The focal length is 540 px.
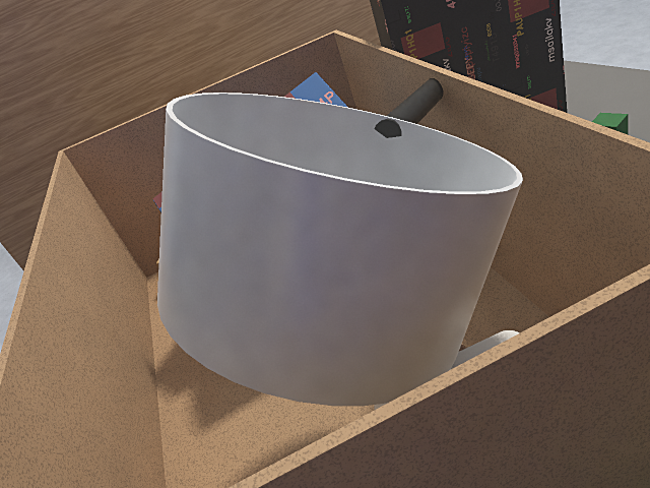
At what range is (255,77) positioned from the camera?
0.721 meters

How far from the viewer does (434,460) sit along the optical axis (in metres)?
0.235

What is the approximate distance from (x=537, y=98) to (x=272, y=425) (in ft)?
1.685

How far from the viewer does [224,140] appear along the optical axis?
0.368 m

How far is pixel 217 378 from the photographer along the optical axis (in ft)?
1.905

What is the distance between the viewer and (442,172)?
14.88 inches

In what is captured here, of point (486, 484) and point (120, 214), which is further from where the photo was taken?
point (120, 214)

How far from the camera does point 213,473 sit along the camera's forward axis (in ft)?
1.590

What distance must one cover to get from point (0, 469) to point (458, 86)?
426 millimetres

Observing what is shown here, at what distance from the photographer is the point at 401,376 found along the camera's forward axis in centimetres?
27.0

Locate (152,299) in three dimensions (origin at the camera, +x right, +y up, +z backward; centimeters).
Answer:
(-24.0, -7.7, -74.9)

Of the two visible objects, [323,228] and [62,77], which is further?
[62,77]

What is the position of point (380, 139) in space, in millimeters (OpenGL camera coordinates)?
(41, 78, -401)

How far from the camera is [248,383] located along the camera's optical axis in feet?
0.869

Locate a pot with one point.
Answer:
[324,244]

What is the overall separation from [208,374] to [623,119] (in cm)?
59.3

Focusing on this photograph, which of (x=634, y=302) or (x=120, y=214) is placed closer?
(x=634, y=302)

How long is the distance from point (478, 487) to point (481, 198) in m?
0.138
